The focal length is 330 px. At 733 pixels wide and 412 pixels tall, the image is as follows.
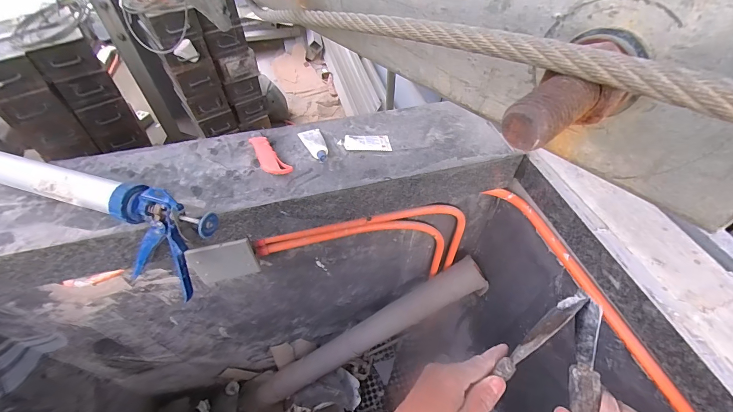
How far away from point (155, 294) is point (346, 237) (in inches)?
19.22

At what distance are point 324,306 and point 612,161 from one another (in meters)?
1.092

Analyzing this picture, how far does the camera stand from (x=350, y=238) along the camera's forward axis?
2.724ft

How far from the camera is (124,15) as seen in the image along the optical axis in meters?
1.885

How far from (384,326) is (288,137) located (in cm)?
73.7

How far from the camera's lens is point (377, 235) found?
853 millimetres

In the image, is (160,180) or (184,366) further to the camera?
(184,366)

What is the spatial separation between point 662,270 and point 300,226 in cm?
62.0

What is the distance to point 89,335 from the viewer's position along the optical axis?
0.855 meters

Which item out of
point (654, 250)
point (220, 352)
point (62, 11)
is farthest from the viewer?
point (62, 11)

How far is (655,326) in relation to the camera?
472mm

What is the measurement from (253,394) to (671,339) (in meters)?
1.401

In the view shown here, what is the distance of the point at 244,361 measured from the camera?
1312mm

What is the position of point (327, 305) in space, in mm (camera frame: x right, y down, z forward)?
(-133, 340, 1127)

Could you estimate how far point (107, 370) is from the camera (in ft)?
3.393

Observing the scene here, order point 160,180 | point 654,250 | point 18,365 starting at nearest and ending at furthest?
point 654,250
point 160,180
point 18,365

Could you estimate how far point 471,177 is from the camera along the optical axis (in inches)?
26.71

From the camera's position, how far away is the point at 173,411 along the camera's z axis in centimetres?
133.8

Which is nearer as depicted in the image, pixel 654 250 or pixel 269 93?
pixel 654 250

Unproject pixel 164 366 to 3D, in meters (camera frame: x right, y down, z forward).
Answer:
(-0.700, 0.556, 1.136)

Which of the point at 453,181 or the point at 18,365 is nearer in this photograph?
the point at 453,181

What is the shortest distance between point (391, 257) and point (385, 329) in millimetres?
307

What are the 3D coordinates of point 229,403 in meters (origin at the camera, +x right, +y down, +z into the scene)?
(-0.587, 0.847, 1.404)
